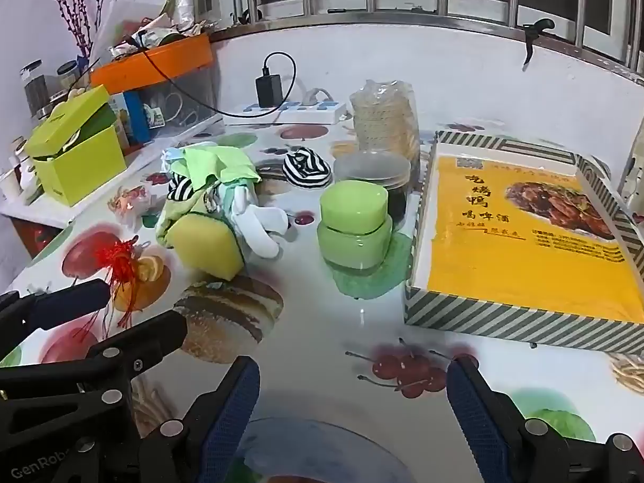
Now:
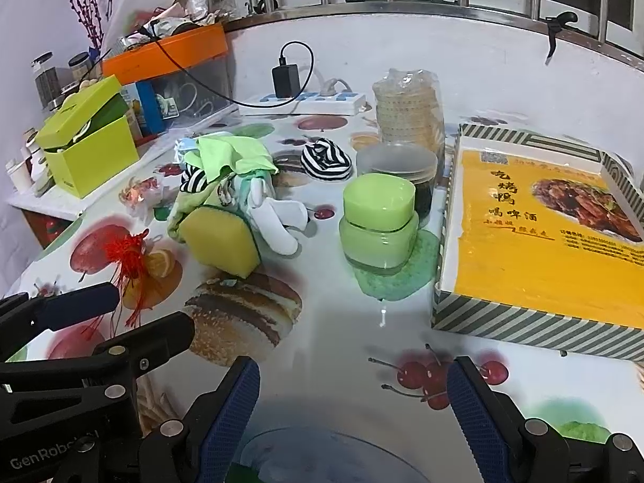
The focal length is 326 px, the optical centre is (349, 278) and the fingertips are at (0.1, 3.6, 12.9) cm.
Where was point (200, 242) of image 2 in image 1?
[187, 248]
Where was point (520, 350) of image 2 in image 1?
[490, 343]
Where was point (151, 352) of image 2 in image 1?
[144, 353]
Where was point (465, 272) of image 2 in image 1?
[437, 271]
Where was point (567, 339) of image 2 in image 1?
[536, 330]
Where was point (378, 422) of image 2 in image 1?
[355, 411]
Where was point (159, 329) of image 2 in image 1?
[151, 330]
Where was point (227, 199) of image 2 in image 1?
[212, 206]
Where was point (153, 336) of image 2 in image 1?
[145, 338]
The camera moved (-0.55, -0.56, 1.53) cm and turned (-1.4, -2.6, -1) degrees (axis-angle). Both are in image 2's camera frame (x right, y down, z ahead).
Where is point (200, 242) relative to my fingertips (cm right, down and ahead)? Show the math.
In image 1: (187, 248)
Lens distortion: too large to triangulate
Depth by eye ≈ 23.6 cm
Right of the camera ≈ -11.7 cm
Down from the camera ≈ -2.8 cm
From the fingertips = (right, down, depth) - fingertips = (-11.7, -2.8, 23.6) - (0.1, 3.6, 12.9) = (-11.8, -6.4, 10.7) cm
Between the fingers? no
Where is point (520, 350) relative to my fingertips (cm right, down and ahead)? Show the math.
In image 1: (490, 343)
Lens distortion: too large to triangulate
Depth by eye ≈ 18.9 cm
Right of the camera ≈ 11.2 cm
Down from the camera ≈ 4.7 cm
From the fingertips = (right, down, depth) - fingertips = (11.2, 4.7, 18.9) - (0.1, 3.6, 12.9) = (11.1, 1.1, 6.0) cm
Between the fingers? no
